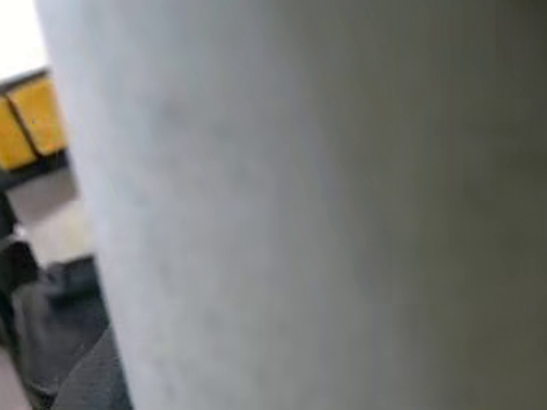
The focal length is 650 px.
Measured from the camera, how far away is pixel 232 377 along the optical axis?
0.056 metres

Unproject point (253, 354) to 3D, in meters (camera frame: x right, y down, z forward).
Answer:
(-0.002, 0.012, 0.054)

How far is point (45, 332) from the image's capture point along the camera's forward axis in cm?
93.9

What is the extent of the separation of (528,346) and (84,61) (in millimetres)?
41

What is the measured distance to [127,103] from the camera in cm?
5.0

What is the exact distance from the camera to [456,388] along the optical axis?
0.170 feet

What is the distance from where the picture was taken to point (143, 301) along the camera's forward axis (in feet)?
0.191

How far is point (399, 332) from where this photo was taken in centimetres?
5.0

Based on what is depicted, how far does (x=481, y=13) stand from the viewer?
0.041 meters

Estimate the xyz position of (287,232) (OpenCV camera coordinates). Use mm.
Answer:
(1, 2, 49)

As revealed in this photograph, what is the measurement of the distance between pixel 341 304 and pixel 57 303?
3.285 ft

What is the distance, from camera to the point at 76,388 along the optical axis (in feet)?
0.248

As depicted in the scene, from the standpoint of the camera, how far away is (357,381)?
52mm

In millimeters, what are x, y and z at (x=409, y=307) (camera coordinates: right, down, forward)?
(10, 8, 49)
